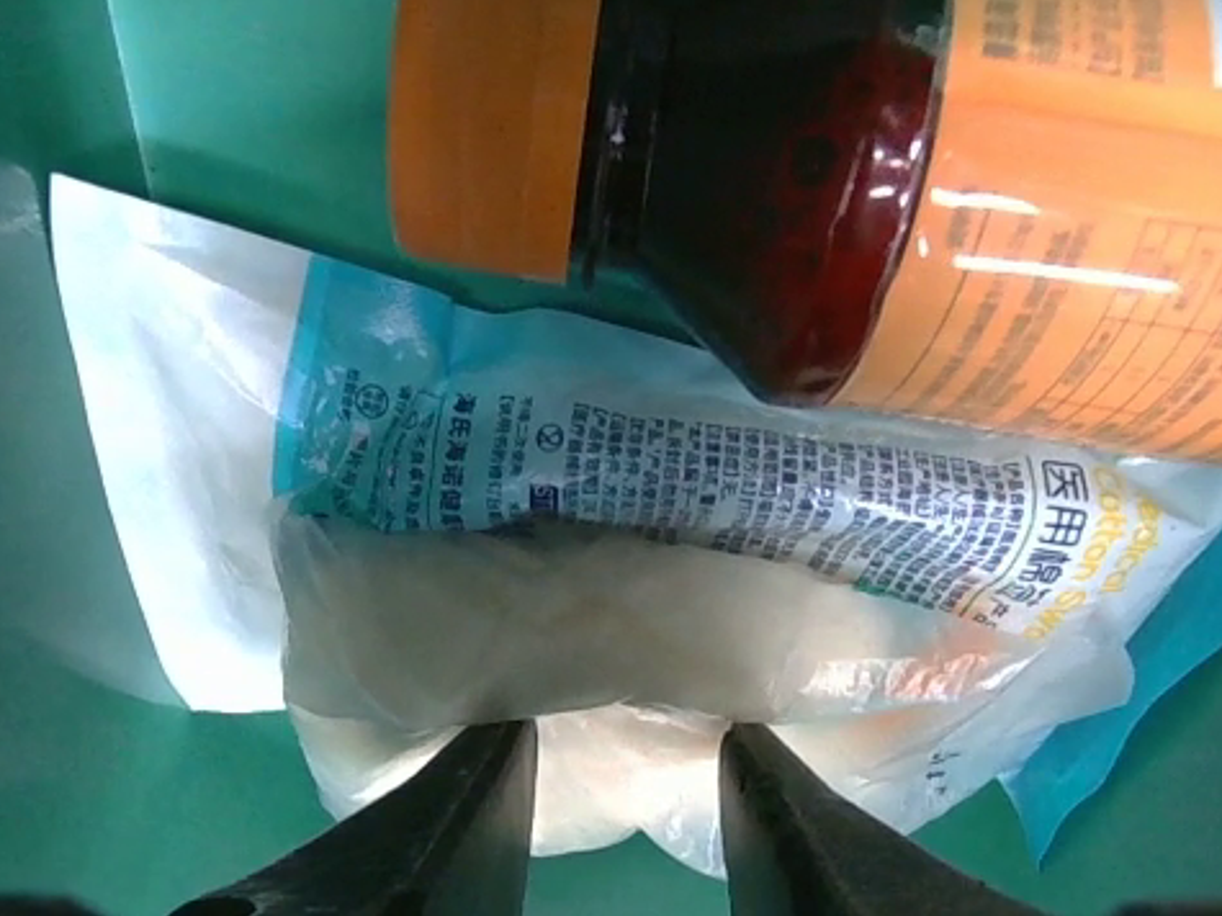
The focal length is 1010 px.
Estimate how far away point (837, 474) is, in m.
0.12
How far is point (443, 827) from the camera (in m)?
0.10
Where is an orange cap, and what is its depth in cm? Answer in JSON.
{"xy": [495, 50], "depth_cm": 7.7}
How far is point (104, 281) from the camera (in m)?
0.11
